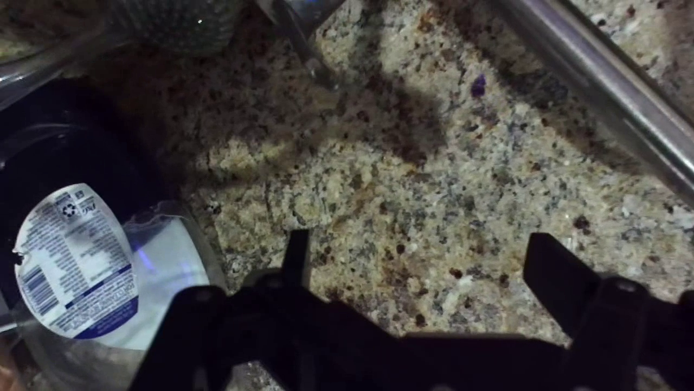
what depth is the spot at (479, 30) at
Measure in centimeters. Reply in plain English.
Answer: 23.8 centimeters.
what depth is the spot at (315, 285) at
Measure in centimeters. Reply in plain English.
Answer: 27.1 centimeters.
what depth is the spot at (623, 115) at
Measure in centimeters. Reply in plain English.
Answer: 17.1 centimeters.
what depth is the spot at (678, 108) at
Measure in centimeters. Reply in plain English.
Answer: 16.6 centimeters.
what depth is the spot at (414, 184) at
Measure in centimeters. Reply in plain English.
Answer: 25.2 centimeters.
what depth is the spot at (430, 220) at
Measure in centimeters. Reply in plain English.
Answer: 25.0 centimeters.
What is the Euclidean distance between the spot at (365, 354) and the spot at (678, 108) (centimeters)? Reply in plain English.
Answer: About 17.4 centimeters.
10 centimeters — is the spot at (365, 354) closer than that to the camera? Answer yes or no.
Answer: yes
